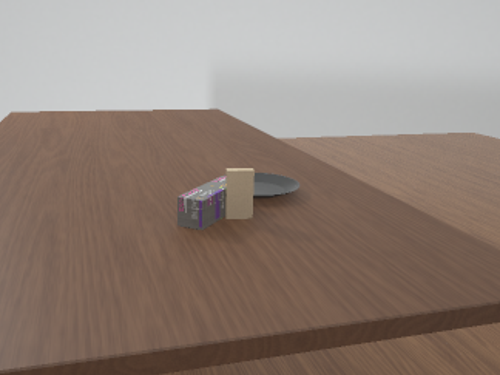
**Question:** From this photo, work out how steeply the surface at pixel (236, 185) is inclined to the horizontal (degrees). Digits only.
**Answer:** 90

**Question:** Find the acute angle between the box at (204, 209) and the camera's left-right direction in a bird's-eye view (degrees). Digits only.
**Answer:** 65

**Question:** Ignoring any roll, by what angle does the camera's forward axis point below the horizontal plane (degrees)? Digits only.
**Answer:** 16

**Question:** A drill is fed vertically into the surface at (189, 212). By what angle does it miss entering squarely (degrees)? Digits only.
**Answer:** 90

